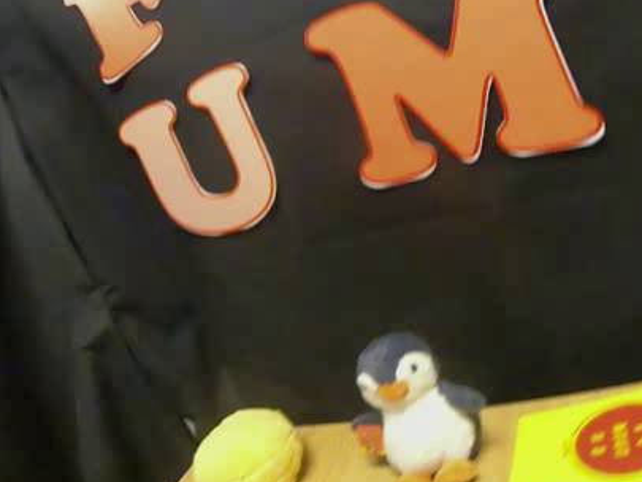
[request] distance from camera to the surface at <286, 367>, in inches? Just the number.
[reply] 38.0
[request] Tell me the distance between the camera and the surface at <49, 344>. (Unit: inches) Just the number.
[reply] 36.6
[request] So how far is the surface at <279, 32> from the surface at <68, 328>, in inches? Just the number.
[reply] 29.8
[request] Compute the depth of the surface at <154, 360> in camera coordinates. (Unit: inches) Just the number.
[reply] 40.3
[request] Estimate the camera's range to the surface at <279, 32>. (Unit: inches) Just the number.
[reply] 29.1
